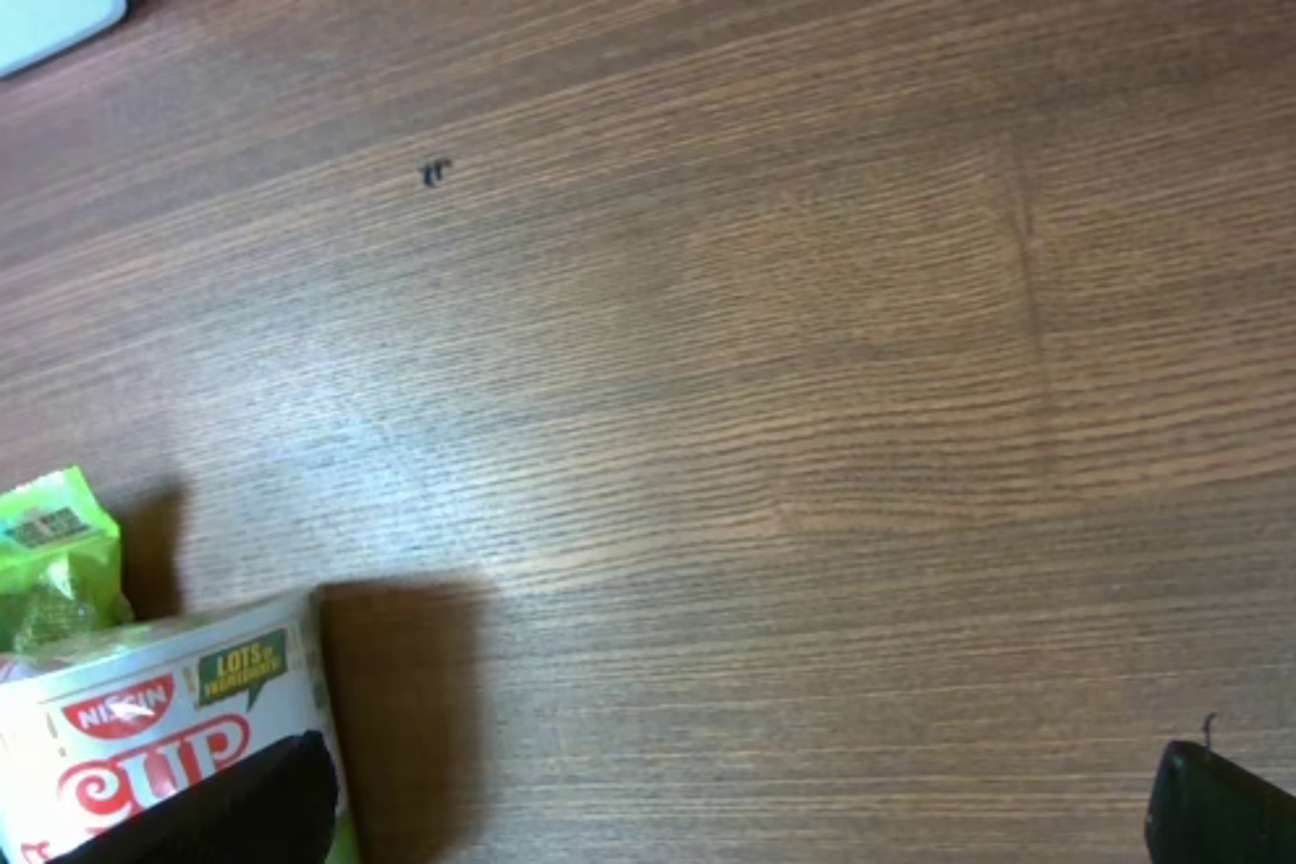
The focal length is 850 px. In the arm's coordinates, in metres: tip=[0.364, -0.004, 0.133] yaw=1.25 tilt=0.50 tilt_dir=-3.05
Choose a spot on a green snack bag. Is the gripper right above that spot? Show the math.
Green snack bag: at (19, 558)
Spot straight below the gripper: (855, 610)
Gap right in the picture ~ -0.263 m
Gap up in the picture ~ 0.009 m
Picture right, in the arm's axes = (cos(yaw), sin(yaw)) = (cos(1.25), sin(1.25)) = (0.315, 0.949)
Picture up, in the arm's axes = (-sin(yaw), cos(yaw)) = (-0.949, 0.315)
Move = gap right * picture right + gap up * picture up = -0.263 * (0.315, 0.949) + 0.009 * (-0.949, 0.315) = (-0.091, -0.247) m
New position = tip + move = (0.364, -0.004) + (-0.091, -0.247) = (0.273, -0.251) m
Length of the move = sqrt((-0.091)**2 + (-0.247)**2) = 0.263 m
Lined up (within 0.02 m)? 0.263 >= 0.02, so no
